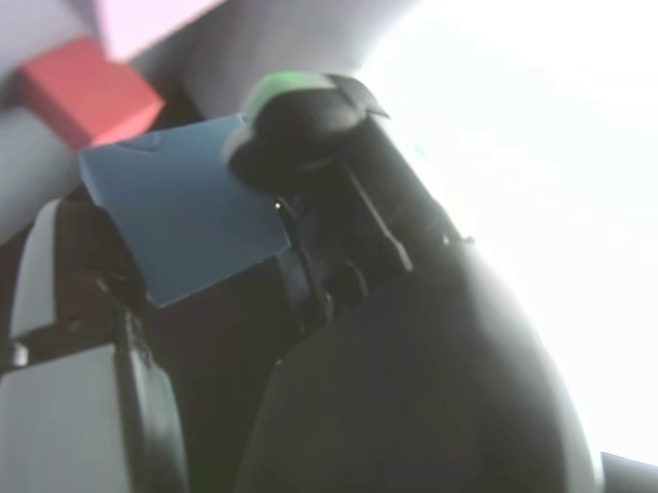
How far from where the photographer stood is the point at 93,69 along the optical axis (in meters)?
0.27

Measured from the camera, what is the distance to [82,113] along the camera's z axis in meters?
0.26

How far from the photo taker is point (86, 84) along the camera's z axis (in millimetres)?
262

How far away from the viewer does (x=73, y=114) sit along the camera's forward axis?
0.831ft

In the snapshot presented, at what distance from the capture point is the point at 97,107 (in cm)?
26.5

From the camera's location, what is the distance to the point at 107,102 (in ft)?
0.89
